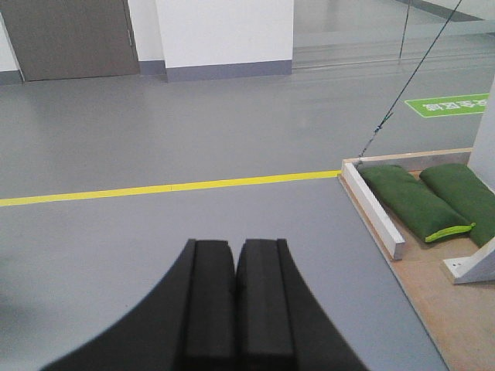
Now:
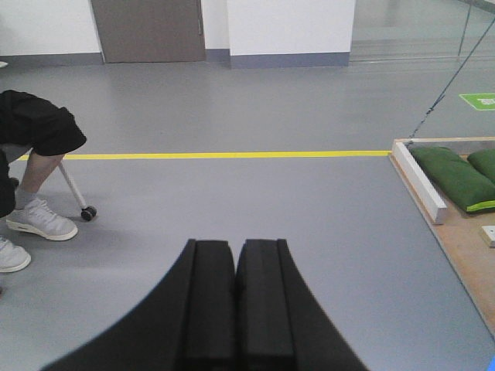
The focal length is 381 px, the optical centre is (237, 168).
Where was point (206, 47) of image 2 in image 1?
[140, 59]
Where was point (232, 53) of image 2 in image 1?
[167, 65]
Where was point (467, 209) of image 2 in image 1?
[426, 239]
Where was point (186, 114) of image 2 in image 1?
[116, 139]
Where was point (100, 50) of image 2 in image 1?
[17, 67]
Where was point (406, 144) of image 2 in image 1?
[355, 164]
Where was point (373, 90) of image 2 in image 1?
[319, 100]
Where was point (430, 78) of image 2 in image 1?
[374, 84]
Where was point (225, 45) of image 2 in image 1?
[160, 57]
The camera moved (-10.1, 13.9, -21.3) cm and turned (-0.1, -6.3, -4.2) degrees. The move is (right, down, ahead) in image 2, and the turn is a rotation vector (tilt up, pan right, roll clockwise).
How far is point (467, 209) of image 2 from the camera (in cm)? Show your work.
In image 1: (426, 239)
Lens distortion: small
With the camera's turn undone = (426, 239) rotated by (0.1, 6.3, 4.2) degrees = (475, 259)
Shift in y = 259 - 209 = 50 px
Pixels from centre = 259 - 168 = 91 px
Depth = (focal length * move down - pixels from centre * move ahead) / shift = (381 * 13.9 - 91 * (-21.3)) / 50 = (5295.9 - (-1938.3)) / 50 = 7234.2 / 50 = 144.7 cm
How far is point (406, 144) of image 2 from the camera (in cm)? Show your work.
In image 1: (355, 164)
Lens distortion: small
With the camera's turn undone = (355, 164) rotated by (0.1, 6.3, 4.2) degrees = (403, 174)
Shift in y = 174 - 144 = 30 px
Pixels from centre = 174 - 168 = 6 px
Depth = (focal length * move down - pixels from centre * move ahead) / shift = (381 * 13.9 - 6 * (-21.3)) / 30 = (5295.9 - (-127.8)) / 30 = 5423.7 / 30 = 180.8 cm
